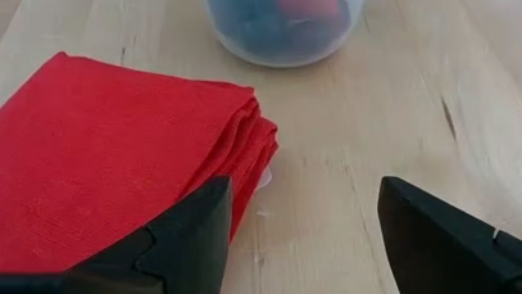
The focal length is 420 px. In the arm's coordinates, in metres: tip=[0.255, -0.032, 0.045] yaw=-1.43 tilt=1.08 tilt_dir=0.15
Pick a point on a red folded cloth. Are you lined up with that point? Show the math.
Red folded cloth: at (76, 164)
Spot straight below the gripper: (299, 282)
Error right in the image ≈ -0.080 m
Error up in the image ≈ 0.028 m
Image right, in the arm's axes = (cos(yaw), sin(yaw)) = (cos(-1.43), sin(-1.43)) = (0.140, -0.990)
Image up, in the arm's axes = (-sin(yaw), cos(yaw)) = (0.990, 0.140)
Move = error right · image right + error up · image up = -0.080 · (0.140, -0.990) + 0.028 · (0.990, 0.140) = (0.017, 0.083) m
New position = tip + move = (0.255, -0.032) + (0.017, 0.083) = (0.272, 0.051) m
Distance to move = √(0.017² + 0.083²) = 0.085 m
Lined up (within 0.02 m)? 0.085 ≥ 0.02, so no
